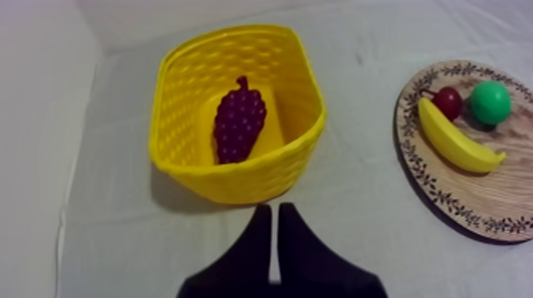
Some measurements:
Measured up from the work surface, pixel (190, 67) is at 74 mm.
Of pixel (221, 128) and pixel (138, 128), pixel (221, 128) is higher.
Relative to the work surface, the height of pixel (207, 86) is 29 mm.
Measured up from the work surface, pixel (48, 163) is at 54 mm.
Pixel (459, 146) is 36 mm above the work surface.
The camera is 354 mm above the work surface.
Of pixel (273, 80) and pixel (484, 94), pixel (484, 94) is higher.
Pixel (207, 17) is 15 mm above the work surface.
